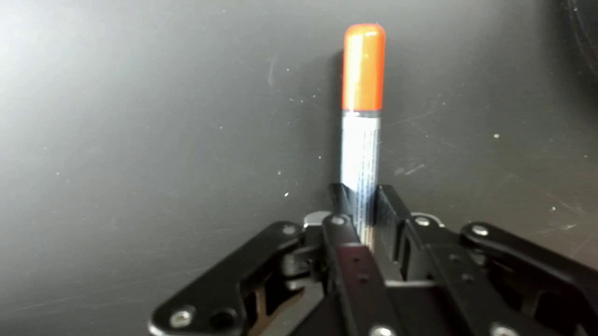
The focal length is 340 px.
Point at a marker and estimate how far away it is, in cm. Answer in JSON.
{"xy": [361, 126], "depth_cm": 15.7}
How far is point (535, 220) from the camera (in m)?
0.206
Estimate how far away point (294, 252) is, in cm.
11.6
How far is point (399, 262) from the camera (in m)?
0.140
